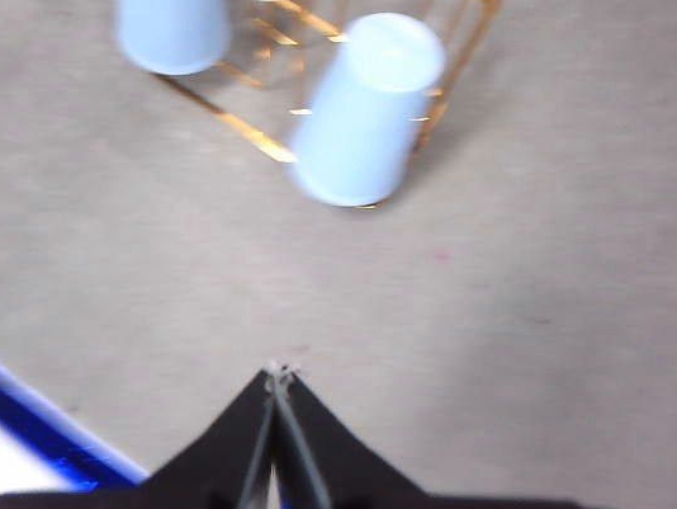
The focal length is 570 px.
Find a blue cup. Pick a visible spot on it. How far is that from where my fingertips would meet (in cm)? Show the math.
Where the fingertips would meet: at (280, 382), depth: about 13.4 cm
Blue cup: at (174, 29), depth: about 39.1 cm
Ahead = object depth - fingertip depth = 39.1 - 13.4 = 25.7 cm
Right of the fingertips: about -7.3 cm
Down from the fingertips: about -19.1 cm
Total distance = sqrt(ahead^2 + right^2 + down^2) = sqrt(25.7^2 + (-7.3)^2 + (-19.1)^2) = 32.8 cm
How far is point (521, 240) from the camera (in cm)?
45.6
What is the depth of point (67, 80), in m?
0.461
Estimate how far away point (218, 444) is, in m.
0.092
